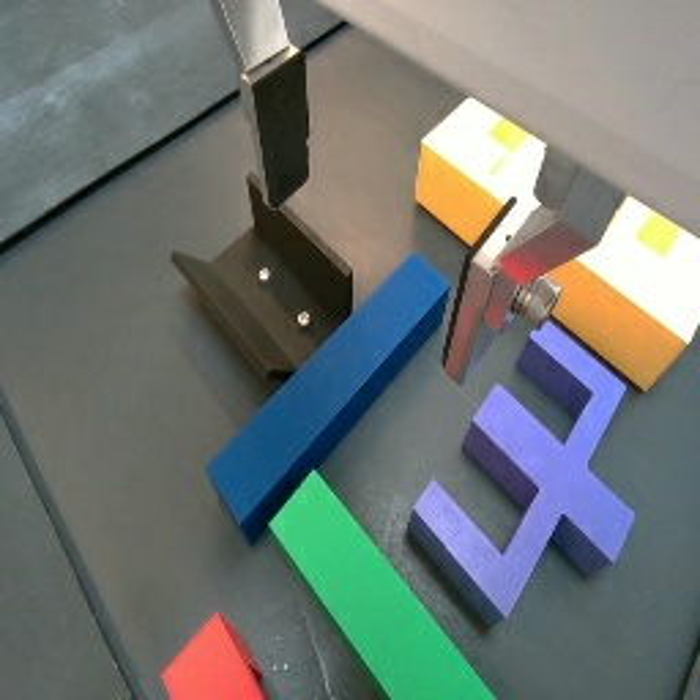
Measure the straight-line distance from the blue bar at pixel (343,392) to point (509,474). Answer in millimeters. 118
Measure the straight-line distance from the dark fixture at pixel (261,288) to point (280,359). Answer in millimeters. 67
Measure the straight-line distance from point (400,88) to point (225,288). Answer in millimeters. 293
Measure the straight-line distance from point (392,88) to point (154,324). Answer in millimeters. 337
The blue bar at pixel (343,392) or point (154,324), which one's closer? blue bar at pixel (343,392)
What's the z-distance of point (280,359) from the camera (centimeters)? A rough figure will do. 32
